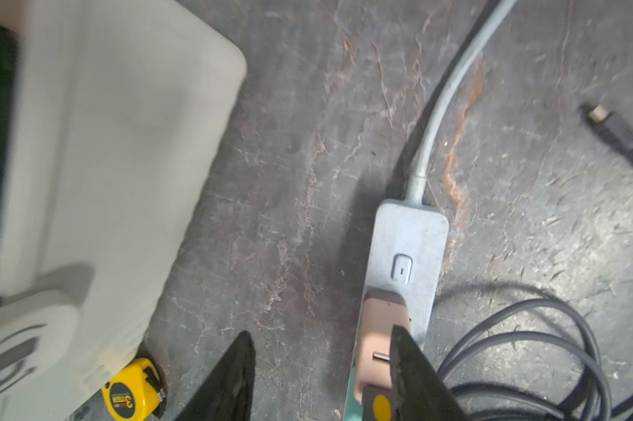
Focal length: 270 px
### Is it the power strip or the yellow tape measure that is farther from the gripper's fingertips?
The yellow tape measure.

### Would the gripper fingertips be able to reach the pink charger by moving at most 0.1m in a straight line? True or false?
True.

